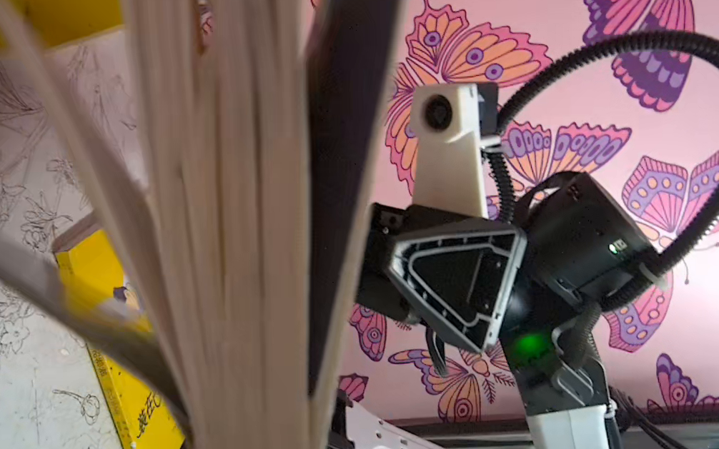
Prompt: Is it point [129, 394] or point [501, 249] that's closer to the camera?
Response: point [501, 249]

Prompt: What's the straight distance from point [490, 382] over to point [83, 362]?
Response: 664 millimeters

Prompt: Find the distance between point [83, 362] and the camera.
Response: 322 millimeters

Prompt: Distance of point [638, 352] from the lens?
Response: 812 millimeters

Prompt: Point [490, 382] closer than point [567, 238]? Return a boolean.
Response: false

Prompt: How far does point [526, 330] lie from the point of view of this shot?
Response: 388 millimeters

